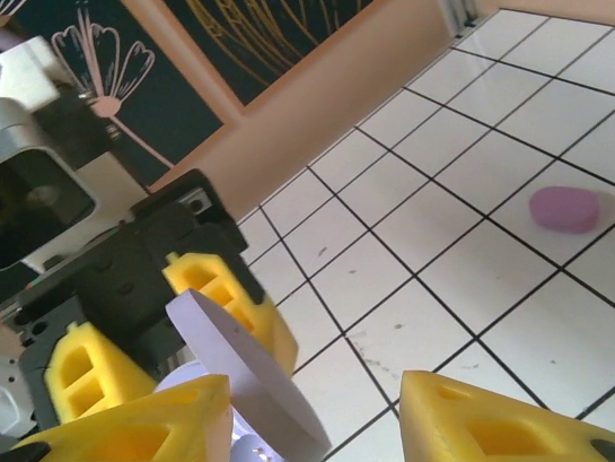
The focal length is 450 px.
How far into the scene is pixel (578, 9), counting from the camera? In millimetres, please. about 588 millimetres
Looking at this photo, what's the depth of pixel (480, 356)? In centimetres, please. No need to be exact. about 40 centimetres
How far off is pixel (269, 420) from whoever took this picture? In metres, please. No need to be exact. about 0.10 metres
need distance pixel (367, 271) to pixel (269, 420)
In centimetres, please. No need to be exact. about 43 centimetres
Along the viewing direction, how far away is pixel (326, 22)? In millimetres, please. about 703 millimetres
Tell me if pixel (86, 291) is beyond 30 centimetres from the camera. no
